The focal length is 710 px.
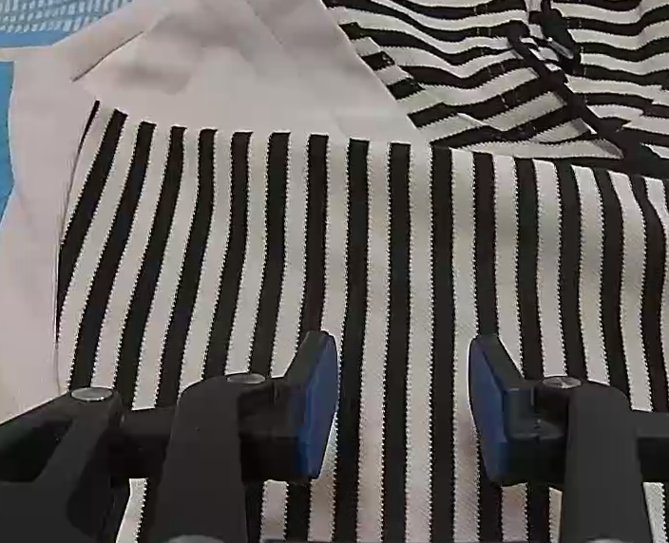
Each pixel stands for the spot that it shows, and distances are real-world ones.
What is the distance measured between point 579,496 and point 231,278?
0.648ft

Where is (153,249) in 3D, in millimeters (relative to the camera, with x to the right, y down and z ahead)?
(-68, -7, 262)

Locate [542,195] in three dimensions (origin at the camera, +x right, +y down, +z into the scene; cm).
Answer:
(7.6, -2.7, 25.0)

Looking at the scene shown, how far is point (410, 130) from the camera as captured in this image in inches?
11.28

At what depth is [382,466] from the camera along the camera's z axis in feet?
0.748

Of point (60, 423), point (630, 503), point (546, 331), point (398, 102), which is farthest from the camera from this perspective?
point (398, 102)

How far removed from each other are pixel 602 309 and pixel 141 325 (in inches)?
6.57

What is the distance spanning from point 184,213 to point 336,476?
114 millimetres

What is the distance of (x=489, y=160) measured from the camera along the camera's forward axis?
0.257 metres

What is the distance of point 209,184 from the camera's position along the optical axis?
27.4cm

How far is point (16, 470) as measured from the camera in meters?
0.083

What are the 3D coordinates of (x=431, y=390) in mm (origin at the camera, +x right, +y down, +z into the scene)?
(32, 41, 238)

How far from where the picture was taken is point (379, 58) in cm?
29.1

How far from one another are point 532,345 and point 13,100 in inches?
9.45

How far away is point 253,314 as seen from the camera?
251mm

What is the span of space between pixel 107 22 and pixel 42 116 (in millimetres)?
59

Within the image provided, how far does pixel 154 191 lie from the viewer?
272 mm

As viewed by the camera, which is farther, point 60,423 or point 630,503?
point 60,423

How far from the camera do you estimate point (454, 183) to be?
258 millimetres

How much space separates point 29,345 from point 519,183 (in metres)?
0.190

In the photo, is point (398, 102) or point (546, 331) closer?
point (546, 331)

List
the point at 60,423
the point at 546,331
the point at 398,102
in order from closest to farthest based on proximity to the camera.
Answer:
1. the point at 60,423
2. the point at 546,331
3. the point at 398,102

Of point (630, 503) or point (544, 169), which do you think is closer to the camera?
point (630, 503)
